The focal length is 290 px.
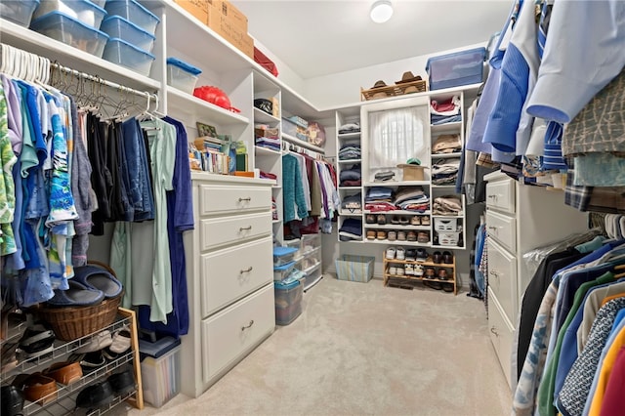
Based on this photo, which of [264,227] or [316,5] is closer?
[264,227]

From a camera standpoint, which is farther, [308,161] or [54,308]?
[308,161]

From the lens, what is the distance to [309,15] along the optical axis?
2402 millimetres

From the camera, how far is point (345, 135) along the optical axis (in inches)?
129

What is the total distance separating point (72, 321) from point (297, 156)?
6.64 feet

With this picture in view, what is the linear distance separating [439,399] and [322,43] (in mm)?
2973

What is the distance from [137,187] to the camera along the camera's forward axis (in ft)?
3.99

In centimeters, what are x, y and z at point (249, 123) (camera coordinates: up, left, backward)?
(66, 49, -224)

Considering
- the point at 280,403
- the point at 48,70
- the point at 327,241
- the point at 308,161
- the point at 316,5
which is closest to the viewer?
the point at 48,70

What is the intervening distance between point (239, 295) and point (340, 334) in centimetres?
77

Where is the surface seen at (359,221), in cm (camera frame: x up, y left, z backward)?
(-15, -55, -331)

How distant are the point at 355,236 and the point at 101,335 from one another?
242 centimetres

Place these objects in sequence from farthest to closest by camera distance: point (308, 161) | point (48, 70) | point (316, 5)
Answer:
point (308, 161) > point (316, 5) > point (48, 70)

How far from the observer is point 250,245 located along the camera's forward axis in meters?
1.76

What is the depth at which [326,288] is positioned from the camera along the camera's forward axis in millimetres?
2979

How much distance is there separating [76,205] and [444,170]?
9.21 ft

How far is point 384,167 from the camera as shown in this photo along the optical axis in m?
3.12

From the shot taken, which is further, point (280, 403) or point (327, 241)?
point (327, 241)

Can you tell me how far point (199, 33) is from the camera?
174 cm

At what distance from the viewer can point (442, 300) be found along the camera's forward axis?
2.59 meters

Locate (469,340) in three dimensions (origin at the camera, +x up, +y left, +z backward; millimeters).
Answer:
(-856, -1014, -1857)

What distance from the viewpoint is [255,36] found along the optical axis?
107 inches

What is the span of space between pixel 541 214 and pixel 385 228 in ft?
6.29
